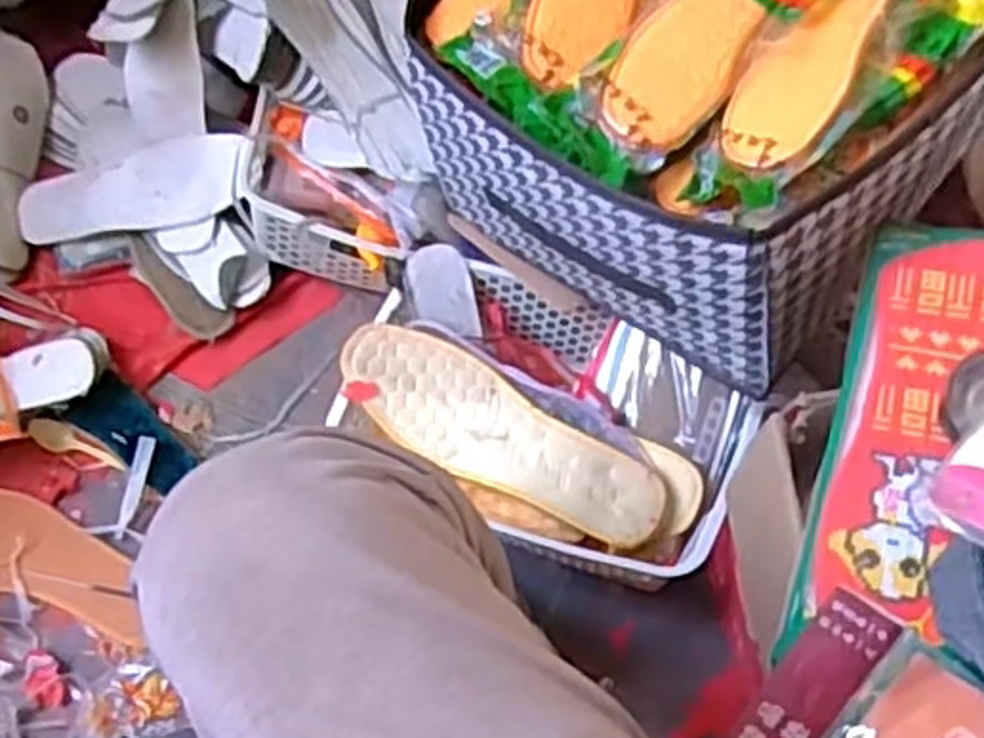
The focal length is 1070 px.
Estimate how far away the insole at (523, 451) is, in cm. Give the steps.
Edges: (344, 343), (655, 537)
Real size ≈ 27.1 cm
Size in pixels = √((655 - 344)² + (537 - 343)²) = 367 px
Depth = focal length × real size / size in pixels = 1070 × 27.1 / 367 = 79.0 cm
